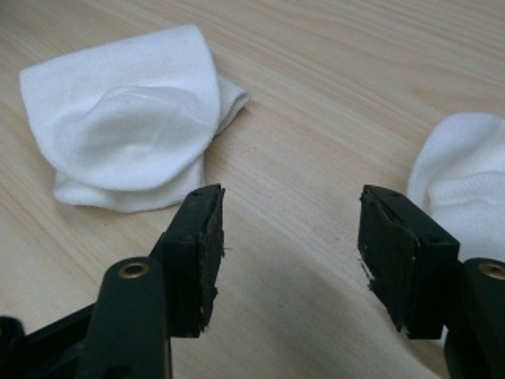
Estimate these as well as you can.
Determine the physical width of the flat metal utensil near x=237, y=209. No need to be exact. I can't answer that: there isn't a flat metal utensil in the photo.
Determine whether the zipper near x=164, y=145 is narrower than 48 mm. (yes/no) No zipper in view, so I can't say.
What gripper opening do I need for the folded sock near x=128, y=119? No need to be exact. 92 mm
